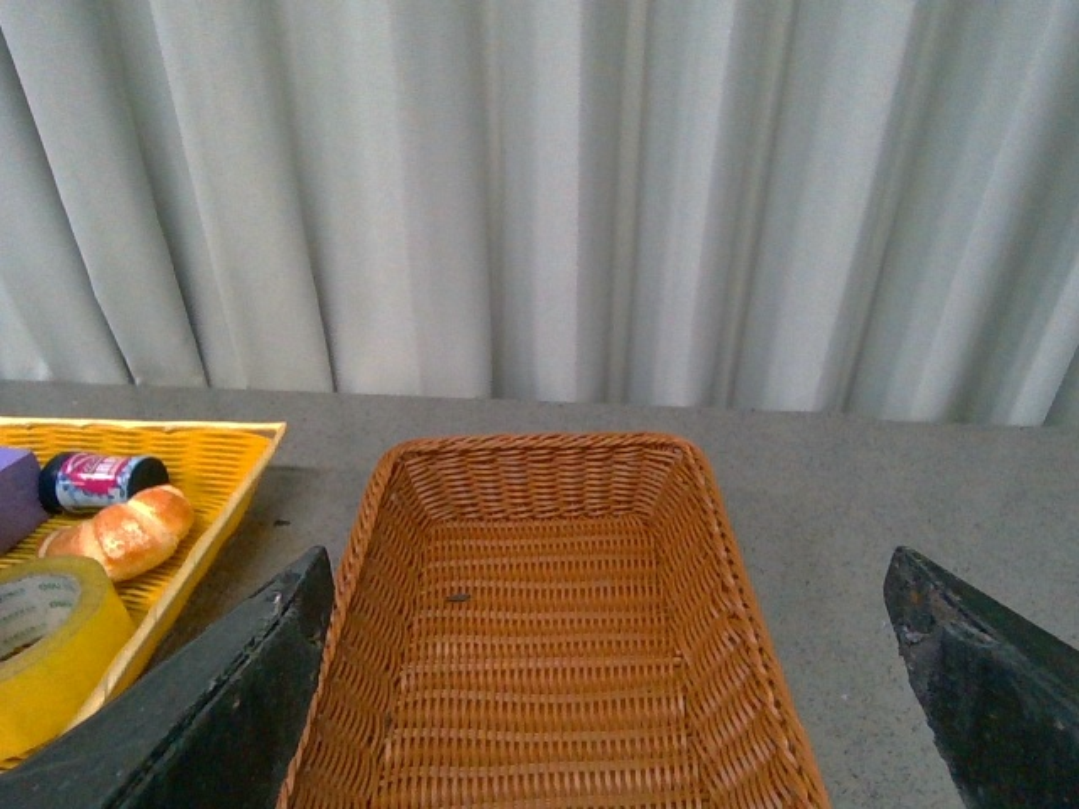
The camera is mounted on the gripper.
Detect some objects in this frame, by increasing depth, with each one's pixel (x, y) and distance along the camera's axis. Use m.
yellow tape roll: [63, 621], 0.357 m
brown basket: [560, 619], 0.430 m
bread roll: [128, 540], 0.446 m
purple box: [21, 509], 0.497 m
yellow basket: [220, 467], 0.548 m

